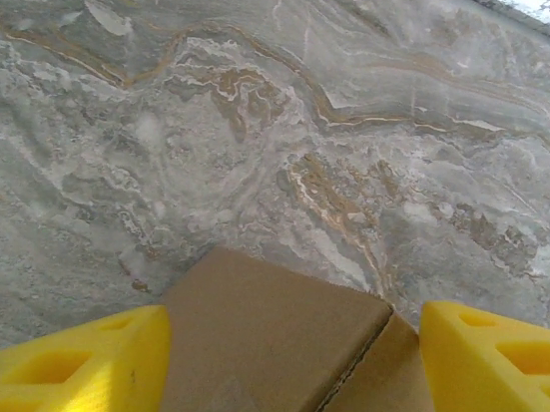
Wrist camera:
**The box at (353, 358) — left of the gripper or not?**
No.

**Where along the depth axis is the box, counting from the camera?**
Roughly 99 mm.

**wrist view, fingers at the box, up or down?**
Down.

